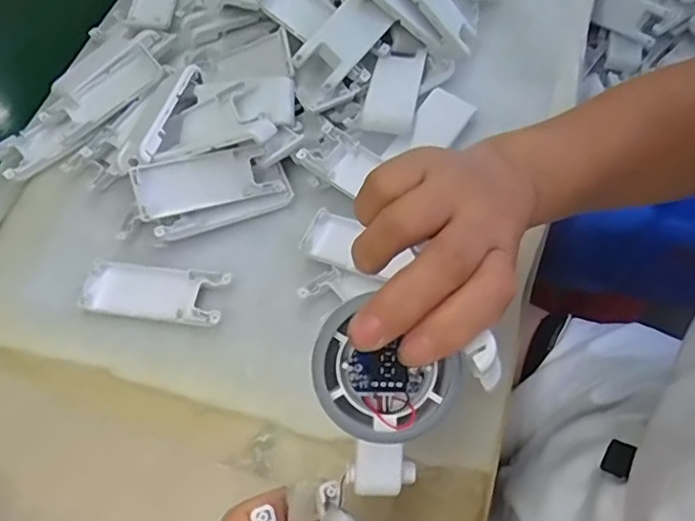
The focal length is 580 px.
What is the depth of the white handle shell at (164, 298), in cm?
41.9
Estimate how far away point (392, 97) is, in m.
0.455
